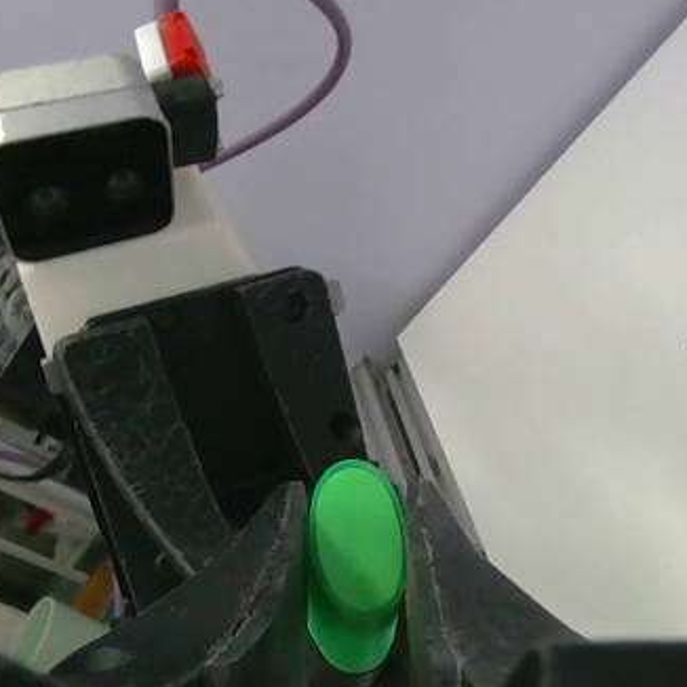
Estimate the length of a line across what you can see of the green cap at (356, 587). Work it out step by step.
Actual span ≈ 3.4 cm
Edge pixels: (354, 675), (359, 460)
Apparent span = √((359 - 354)² + (675 - 460)²) = 215 px
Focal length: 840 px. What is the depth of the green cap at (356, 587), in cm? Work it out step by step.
Distance from the camera = focal length × actual span / apparent span = 840 × 3.4 / 215 = 13.3 cm
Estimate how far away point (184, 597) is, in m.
0.092
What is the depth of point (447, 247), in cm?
82.3
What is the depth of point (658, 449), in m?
0.510
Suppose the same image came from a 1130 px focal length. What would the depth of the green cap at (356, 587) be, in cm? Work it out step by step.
Distance from the camera = focal length × actual span / apparent span = 1130 × 3.4 / 215 = 17.9 cm
